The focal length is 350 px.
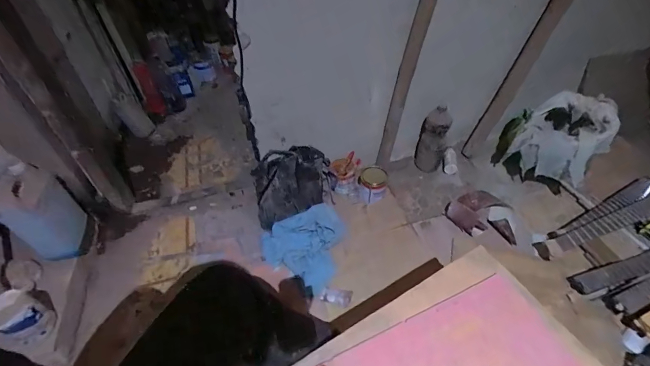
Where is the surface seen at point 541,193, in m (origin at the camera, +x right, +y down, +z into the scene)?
(0.875, 0.040, 1.399)

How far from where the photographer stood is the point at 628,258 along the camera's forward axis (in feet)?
3.644

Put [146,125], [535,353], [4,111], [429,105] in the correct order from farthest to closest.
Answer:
[146,125]
[429,105]
[4,111]
[535,353]

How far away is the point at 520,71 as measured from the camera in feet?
4.494

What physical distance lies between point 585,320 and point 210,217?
4.315ft

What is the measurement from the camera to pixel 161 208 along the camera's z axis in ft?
4.489

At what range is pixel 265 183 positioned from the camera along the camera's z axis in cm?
120.1

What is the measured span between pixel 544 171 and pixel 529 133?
0.162 metres

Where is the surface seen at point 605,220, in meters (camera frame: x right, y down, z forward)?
(0.989, 0.132, 1.220)

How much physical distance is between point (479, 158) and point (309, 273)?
96.4 cm

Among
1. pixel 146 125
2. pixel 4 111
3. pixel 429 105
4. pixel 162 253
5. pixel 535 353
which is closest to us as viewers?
pixel 535 353

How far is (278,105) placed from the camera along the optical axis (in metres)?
1.348

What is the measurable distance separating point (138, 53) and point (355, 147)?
3.975 ft

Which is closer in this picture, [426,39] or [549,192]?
[426,39]

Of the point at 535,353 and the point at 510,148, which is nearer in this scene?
the point at 535,353

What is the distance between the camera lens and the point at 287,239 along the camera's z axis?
1.221 metres

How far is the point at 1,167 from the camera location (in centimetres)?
101.3

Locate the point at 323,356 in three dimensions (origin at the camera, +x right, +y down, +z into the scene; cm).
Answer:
(-0.2, 31.7, 63.2)

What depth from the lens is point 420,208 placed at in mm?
1422

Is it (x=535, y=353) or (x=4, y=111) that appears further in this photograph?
(x=4, y=111)

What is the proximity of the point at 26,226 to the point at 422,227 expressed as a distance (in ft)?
4.342

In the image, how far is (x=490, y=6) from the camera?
46.50 inches

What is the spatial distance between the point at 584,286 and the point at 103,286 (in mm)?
1607
